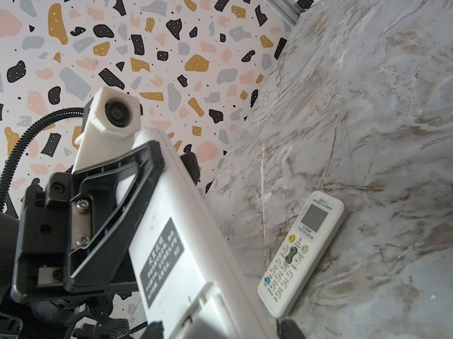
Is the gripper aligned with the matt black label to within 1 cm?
no
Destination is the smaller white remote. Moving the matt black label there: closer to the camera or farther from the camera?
farther
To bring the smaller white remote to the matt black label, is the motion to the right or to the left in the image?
left
